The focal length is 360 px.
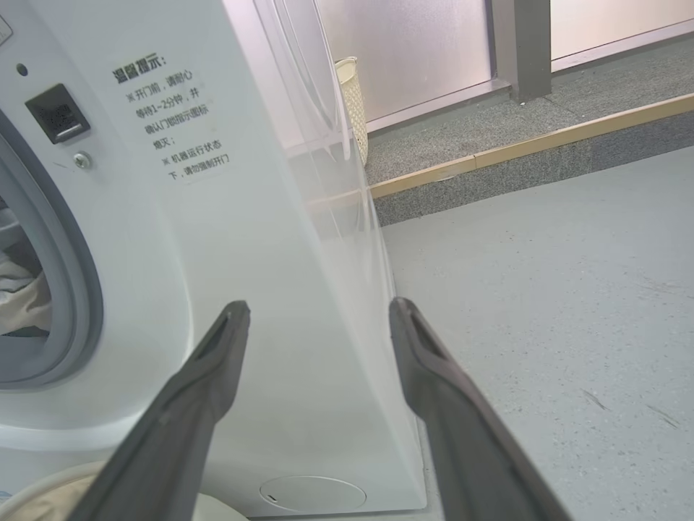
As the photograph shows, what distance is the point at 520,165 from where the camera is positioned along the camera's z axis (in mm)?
822

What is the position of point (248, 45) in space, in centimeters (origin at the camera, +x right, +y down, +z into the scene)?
(-3.8, -8.2, 13.3)

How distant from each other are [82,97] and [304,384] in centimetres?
20.6

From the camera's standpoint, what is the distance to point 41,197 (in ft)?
0.59

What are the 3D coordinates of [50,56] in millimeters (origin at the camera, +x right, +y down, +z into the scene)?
(-127, -88, 140)

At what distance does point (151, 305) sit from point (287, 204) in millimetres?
133

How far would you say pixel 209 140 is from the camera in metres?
0.14

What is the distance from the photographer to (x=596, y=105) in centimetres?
82.0

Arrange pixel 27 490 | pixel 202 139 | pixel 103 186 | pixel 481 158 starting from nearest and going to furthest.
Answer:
pixel 202 139 < pixel 103 186 < pixel 27 490 < pixel 481 158

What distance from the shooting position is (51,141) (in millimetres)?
159

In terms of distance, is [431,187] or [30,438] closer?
[30,438]

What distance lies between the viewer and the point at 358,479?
0.33 m

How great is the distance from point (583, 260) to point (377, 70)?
732 millimetres

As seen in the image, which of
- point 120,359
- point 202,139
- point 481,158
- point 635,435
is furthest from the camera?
point 481,158

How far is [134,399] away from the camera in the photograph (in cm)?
29.6

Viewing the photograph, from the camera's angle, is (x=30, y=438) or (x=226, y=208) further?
(x=30, y=438)

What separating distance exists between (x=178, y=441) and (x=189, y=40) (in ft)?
0.43

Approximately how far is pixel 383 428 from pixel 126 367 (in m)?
0.21

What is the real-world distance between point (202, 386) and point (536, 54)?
3.551 ft

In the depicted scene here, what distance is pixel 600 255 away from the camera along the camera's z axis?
636mm

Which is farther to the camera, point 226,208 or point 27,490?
point 27,490

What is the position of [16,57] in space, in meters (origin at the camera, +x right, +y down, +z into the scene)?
(-0.145, -0.089, 0.139)

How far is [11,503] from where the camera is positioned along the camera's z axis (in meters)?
0.31
